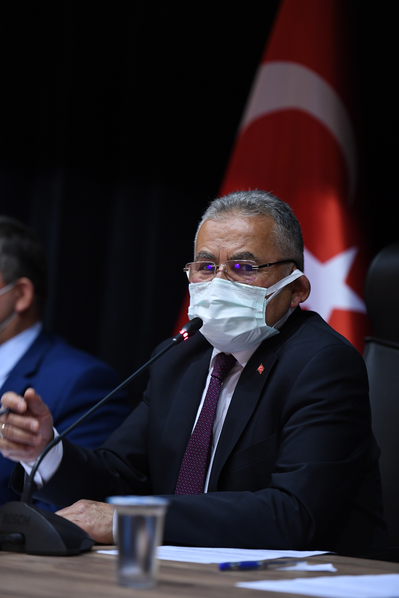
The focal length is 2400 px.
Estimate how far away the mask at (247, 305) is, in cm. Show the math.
Edges: (188, 287), (303, 274)
Physical size: about 17.6 cm
Apparent size = sqrt((303 - 188)^2 + (287 - 274)^2) = 116 px
Distance = focal length * physical size / apparent size = 2400 * 17.6 / 116 = 364.1 cm
